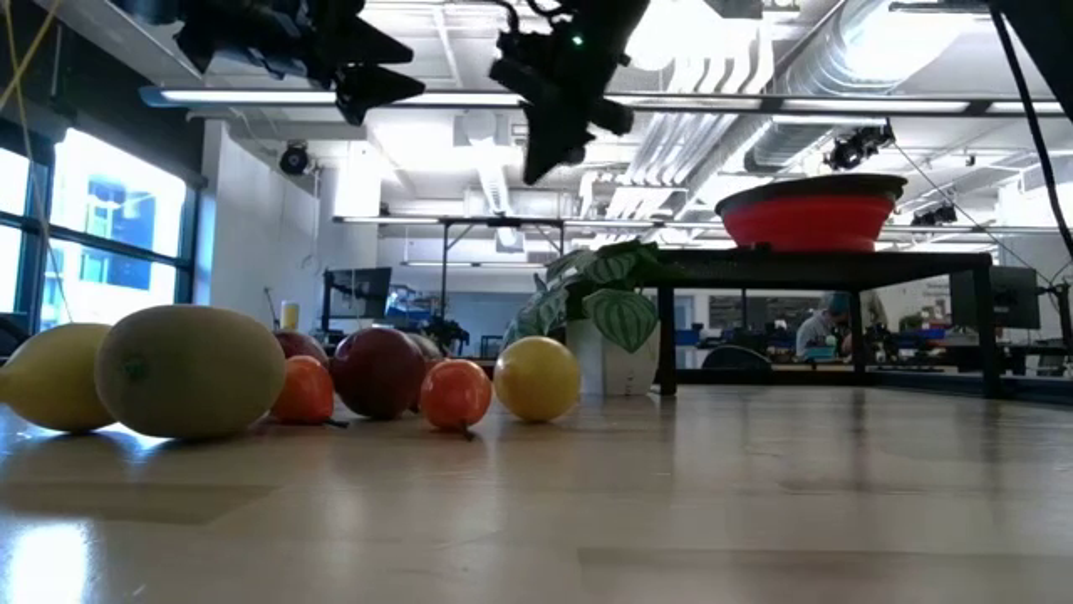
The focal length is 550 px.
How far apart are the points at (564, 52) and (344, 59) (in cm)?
19.2
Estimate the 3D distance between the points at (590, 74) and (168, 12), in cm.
38.4
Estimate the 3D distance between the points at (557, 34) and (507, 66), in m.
0.08
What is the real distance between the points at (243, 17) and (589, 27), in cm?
30.8
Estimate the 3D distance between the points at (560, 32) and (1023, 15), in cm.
35.7
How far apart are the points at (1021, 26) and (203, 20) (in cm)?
67.8
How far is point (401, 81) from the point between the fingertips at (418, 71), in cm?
3.5
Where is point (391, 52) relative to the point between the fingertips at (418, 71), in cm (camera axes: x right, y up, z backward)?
-1.6, 0.2, 3.3
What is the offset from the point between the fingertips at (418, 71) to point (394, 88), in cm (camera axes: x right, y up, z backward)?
-2.9, -0.5, -2.6
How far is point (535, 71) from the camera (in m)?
0.43
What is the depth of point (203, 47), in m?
0.51
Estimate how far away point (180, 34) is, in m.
0.49
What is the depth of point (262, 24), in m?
0.49
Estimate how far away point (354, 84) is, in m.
0.55
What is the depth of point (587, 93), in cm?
48.1
